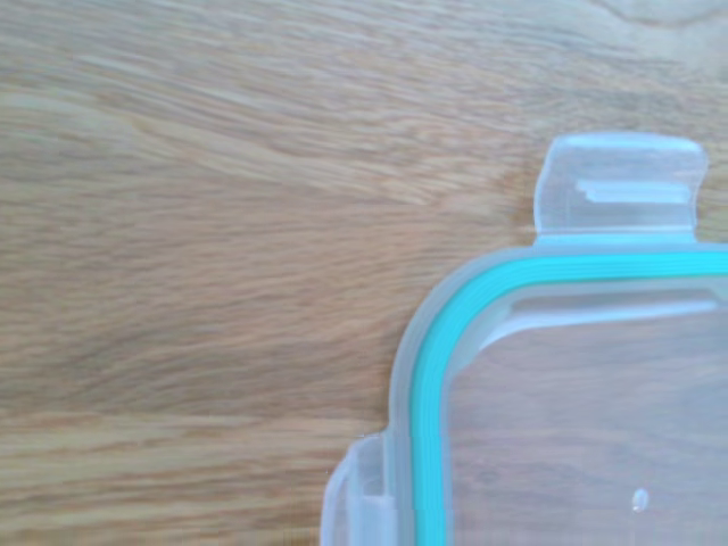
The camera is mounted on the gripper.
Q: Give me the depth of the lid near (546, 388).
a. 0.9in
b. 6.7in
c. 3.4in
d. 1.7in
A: b. 6.7in
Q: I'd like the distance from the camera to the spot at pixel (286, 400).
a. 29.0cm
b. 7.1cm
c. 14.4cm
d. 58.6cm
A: c. 14.4cm
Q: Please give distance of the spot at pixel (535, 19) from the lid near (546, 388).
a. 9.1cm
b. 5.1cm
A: a. 9.1cm
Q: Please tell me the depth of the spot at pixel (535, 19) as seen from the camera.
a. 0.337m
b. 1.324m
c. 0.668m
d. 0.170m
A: d. 0.170m
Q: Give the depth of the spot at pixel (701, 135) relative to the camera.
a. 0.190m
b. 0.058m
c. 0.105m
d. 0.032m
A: a. 0.190m
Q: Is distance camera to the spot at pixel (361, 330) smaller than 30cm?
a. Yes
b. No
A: a. Yes
